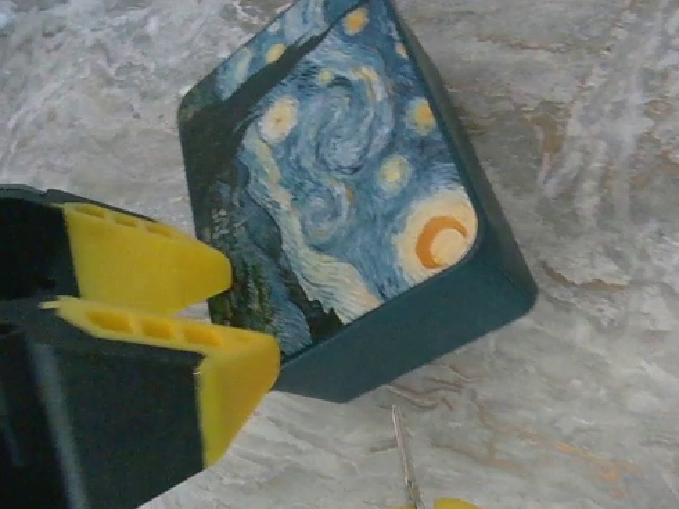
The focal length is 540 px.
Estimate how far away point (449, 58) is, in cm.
30.7
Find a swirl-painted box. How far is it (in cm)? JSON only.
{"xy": [340, 187], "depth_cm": 22.0}
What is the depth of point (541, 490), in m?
0.230
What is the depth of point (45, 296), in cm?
19.8
